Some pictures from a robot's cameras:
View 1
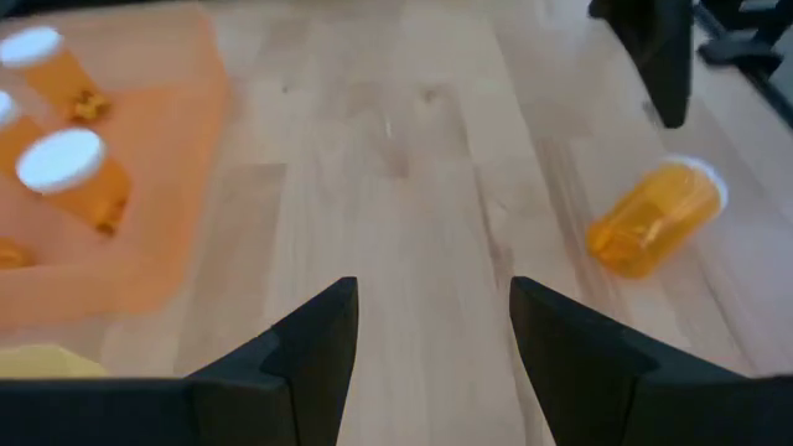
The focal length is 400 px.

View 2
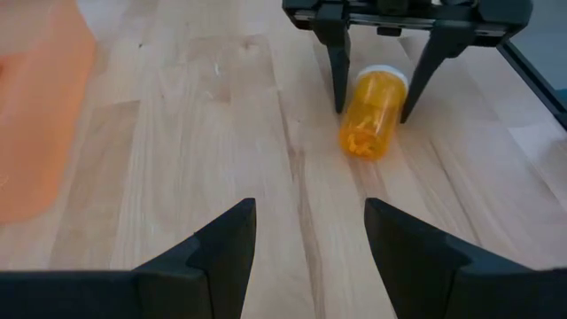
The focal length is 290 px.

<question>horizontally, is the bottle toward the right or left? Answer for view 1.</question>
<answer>right</answer>
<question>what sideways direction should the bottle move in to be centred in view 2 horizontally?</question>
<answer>left</answer>
